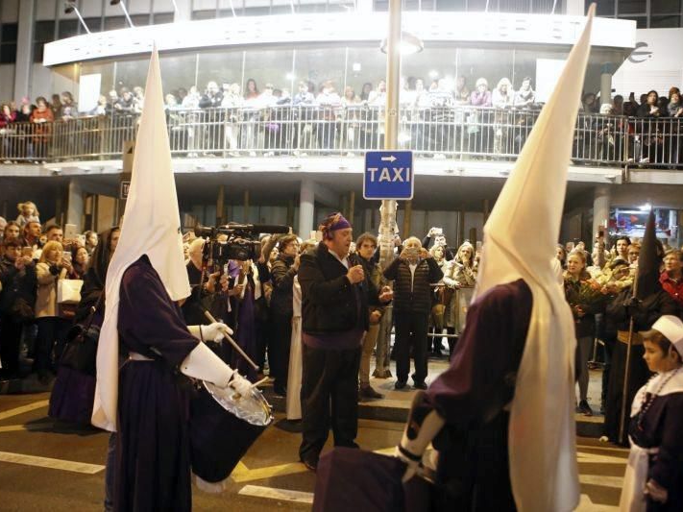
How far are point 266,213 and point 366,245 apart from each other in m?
15.2

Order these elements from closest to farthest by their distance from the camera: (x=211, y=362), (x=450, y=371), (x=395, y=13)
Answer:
(x=450, y=371) < (x=211, y=362) < (x=395, y=13)

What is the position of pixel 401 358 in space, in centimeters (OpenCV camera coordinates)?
(80, 139, 903)

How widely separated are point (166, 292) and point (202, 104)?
15242 mm

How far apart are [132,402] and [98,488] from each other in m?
2.07

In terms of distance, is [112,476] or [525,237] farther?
[112,476]

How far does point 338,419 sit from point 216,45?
15.3m

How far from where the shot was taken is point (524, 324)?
2.70 meters

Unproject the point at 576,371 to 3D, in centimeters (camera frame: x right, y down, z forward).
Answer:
(105, 51, 297)

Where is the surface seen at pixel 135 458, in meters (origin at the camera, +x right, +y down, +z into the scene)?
(-1.10, 1.08, 3.57)

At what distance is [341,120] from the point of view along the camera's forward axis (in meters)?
16.6

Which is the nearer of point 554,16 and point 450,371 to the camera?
point 450,371

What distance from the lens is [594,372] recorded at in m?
11.0

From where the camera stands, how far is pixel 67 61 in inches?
822

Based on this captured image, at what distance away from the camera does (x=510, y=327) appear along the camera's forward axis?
8.78 ft

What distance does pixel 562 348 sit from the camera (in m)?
2.72

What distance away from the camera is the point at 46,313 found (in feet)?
29.9

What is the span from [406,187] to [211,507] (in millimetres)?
5145

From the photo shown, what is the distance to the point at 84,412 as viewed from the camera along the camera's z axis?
255 inches

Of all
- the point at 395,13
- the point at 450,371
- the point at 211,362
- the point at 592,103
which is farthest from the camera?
the point at 592,103

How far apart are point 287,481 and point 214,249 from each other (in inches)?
79.9

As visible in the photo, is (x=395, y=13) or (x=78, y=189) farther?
(x=78, y=189)

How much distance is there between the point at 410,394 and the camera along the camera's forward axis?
8.54m
